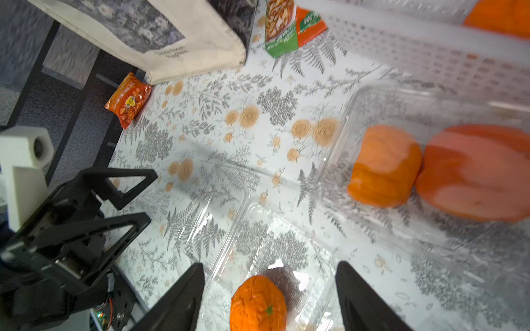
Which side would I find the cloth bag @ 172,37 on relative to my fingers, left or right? left
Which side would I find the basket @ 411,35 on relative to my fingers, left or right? right
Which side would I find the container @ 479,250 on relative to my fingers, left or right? right
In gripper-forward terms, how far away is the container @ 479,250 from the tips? about 2.3 inches
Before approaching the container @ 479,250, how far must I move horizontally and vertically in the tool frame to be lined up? 7.6 inches right / 2.0 inches down
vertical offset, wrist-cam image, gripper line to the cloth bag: 5.4 inches up
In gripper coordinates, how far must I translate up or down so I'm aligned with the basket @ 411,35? 4.3 inches up
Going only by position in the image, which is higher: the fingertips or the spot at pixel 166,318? the fingertips
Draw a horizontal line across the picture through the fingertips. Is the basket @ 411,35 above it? yes
